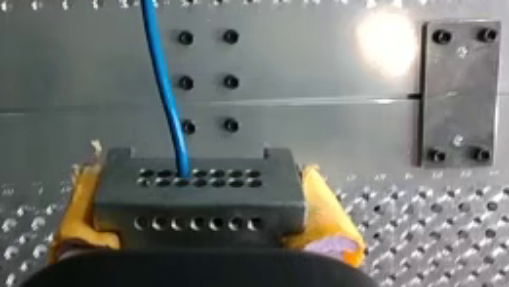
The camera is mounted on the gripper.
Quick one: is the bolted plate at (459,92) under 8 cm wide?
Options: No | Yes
Yes

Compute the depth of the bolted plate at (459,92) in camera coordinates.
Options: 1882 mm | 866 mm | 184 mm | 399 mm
399 mm

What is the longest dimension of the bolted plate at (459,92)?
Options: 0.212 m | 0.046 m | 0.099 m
0.099 m

